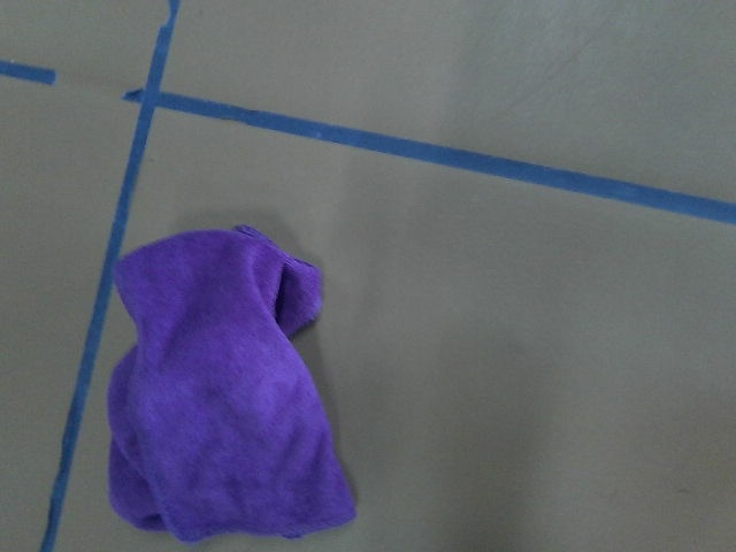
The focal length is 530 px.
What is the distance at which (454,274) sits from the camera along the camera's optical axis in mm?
287

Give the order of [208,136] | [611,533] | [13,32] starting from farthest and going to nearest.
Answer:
[13,32], [208,136], [611,533]

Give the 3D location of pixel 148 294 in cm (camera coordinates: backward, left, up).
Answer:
(-25.6, 10.6, -1.0)

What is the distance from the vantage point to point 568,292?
0.28 metres

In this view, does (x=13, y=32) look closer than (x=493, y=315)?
No

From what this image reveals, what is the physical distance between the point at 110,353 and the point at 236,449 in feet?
0.37

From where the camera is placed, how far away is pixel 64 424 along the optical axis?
0.33m

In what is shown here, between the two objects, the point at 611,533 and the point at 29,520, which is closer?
the point at 611,533

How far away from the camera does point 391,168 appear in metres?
0.30

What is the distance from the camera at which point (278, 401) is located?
26.8cm

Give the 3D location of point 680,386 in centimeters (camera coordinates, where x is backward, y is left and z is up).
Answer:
(-26.2, -15.4, -5.6)

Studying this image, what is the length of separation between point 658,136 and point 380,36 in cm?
15.7

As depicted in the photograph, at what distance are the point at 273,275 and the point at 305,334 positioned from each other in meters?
0.05

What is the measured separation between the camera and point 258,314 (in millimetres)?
252

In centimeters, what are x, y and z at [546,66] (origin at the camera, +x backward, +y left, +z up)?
(-28.1, -9.4, 11.0)

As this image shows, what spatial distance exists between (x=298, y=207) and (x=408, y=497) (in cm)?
17.2

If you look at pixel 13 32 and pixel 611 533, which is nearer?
pixel 611 533

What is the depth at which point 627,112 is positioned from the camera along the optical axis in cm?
27.2

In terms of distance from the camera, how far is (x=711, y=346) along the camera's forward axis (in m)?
0.26

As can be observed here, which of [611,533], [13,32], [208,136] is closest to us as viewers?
[611,533]

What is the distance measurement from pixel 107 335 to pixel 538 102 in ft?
0.94

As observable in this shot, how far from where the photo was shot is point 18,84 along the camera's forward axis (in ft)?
1.14

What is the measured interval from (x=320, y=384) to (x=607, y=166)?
193mm
